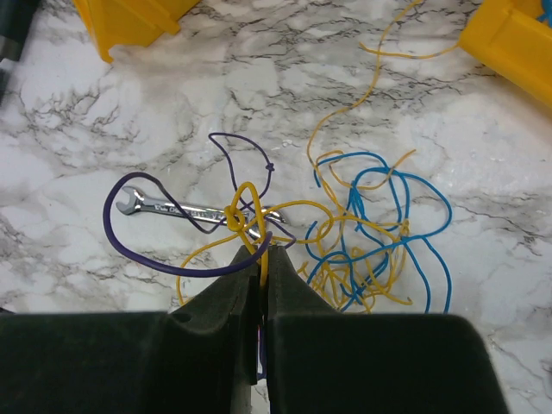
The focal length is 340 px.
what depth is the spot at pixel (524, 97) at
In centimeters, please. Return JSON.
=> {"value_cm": 20.9}
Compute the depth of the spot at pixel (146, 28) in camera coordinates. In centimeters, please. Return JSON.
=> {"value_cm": 26.0}
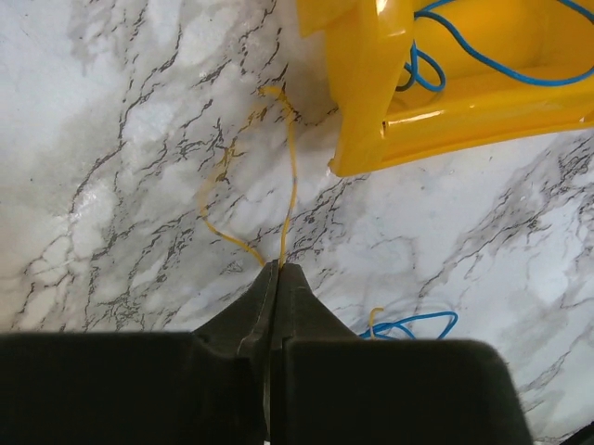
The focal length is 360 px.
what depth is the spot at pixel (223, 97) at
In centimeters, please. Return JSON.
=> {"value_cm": 14.3}
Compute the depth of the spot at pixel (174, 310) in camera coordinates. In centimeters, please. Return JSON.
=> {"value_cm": 17.1}
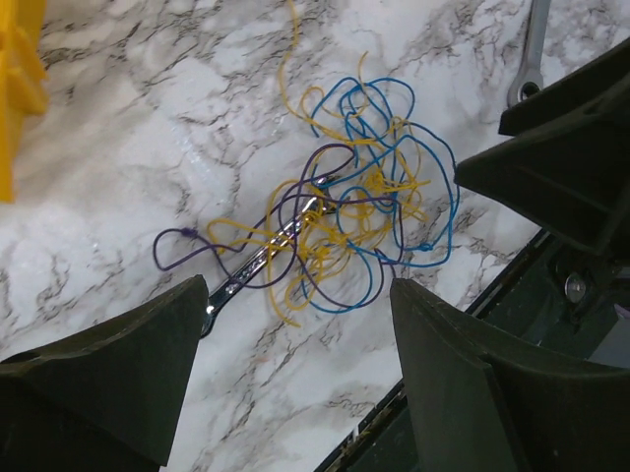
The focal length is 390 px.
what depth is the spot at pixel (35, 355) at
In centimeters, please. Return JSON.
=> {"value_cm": 7.5}
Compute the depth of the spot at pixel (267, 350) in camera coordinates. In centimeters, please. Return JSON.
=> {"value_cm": 25.8}
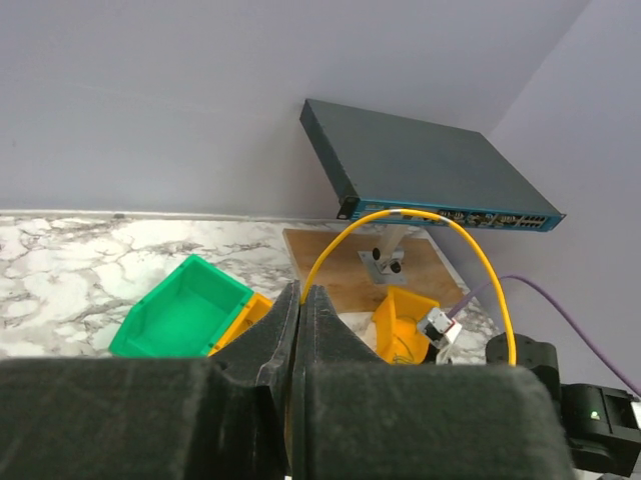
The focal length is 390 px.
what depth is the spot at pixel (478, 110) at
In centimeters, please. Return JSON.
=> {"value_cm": 91.8}
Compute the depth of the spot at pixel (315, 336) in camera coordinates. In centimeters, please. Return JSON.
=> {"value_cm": 9.2}
